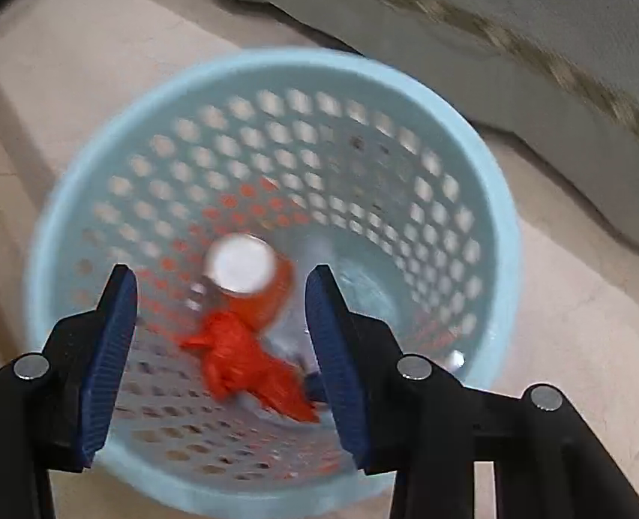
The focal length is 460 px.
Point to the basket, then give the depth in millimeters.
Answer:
(76,199), 258 millimeters

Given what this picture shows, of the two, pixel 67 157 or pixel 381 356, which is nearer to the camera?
pixel 381 356

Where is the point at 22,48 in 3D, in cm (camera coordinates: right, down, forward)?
(-69.1, -48.1, 83.8)

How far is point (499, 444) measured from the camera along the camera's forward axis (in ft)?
0.258

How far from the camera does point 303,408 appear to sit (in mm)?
395

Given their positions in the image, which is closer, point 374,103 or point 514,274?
point 514,274

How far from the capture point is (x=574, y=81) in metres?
0.405

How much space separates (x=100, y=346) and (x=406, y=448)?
62 mm

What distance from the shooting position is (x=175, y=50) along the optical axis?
0.746m

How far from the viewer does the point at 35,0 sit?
91.1 cm

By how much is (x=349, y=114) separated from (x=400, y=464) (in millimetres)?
256

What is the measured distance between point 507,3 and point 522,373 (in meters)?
0.394

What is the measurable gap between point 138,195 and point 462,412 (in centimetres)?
28.4

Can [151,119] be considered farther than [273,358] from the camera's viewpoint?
No

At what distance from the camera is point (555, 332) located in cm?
50.3

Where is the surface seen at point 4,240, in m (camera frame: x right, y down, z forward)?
(-0.305, -0.007, 0.380)

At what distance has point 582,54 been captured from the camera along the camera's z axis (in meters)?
0.368

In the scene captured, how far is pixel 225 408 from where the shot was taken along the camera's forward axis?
0.365 m
